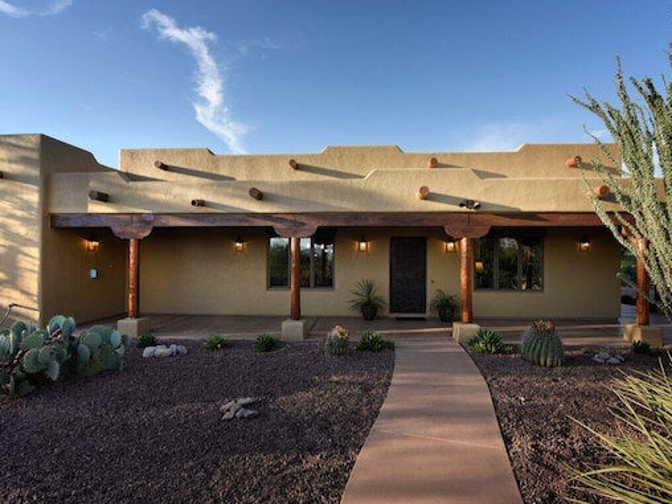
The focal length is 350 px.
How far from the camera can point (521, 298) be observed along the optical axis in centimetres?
1021

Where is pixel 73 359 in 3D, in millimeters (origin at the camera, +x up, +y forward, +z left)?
(-1579, 5316, 3849)

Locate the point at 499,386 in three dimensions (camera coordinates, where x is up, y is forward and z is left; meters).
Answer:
(-1.92, 4.89, -2.34)

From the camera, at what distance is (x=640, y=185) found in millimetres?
4238

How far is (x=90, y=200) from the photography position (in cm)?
878

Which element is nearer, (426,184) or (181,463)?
(181,463)

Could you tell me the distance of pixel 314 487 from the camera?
2.79 meters

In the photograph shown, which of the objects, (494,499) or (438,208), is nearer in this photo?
(494,499)

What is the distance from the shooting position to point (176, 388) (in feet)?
16.6

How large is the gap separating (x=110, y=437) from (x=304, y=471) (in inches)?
85.4

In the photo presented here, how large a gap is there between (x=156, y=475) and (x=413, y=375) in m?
3.70

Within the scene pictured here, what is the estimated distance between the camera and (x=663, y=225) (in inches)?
157

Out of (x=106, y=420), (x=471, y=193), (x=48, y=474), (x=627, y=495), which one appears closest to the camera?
(x=627, y=495)

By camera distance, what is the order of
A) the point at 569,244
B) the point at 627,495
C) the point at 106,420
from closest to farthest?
1. the point at 627,495
2. the point at 106,420
3. the point at 569,244

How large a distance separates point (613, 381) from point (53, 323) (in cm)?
830

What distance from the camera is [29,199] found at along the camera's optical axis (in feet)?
29.2

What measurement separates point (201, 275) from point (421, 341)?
287 inches

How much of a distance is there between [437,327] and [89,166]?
10803mm

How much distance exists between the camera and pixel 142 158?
37.3 ft

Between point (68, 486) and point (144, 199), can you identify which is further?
point (144, 199)

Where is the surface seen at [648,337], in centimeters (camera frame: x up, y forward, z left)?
(-181, 714, -662)

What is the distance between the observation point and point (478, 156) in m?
10.3

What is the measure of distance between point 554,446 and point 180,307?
35.2 feet
